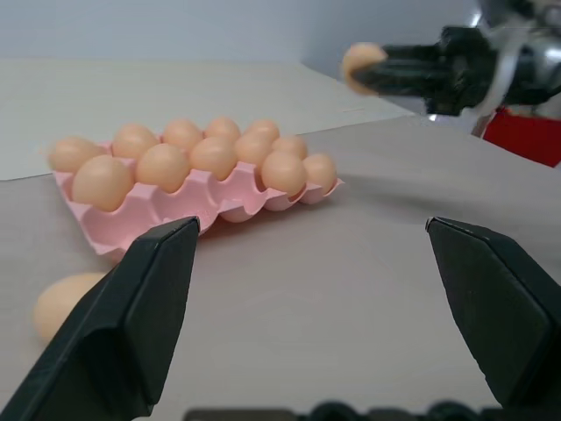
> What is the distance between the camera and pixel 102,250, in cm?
Roughly 19.8 cm.
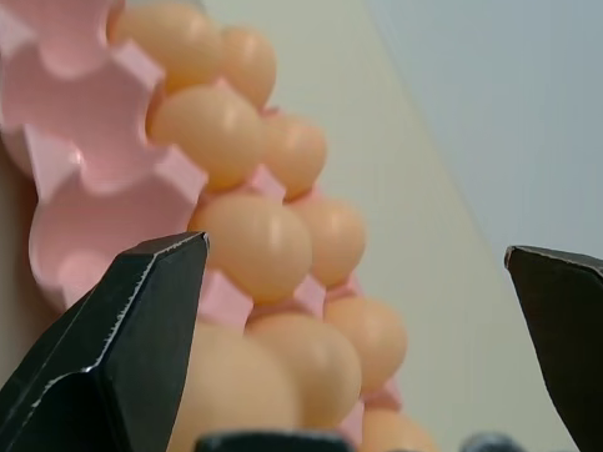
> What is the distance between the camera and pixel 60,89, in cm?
Roughly 16.0 cm.
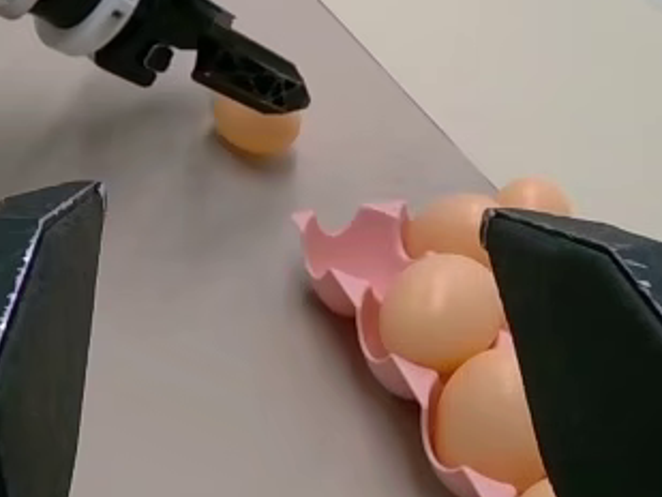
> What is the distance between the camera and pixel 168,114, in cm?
Roughly 42.5 cm.
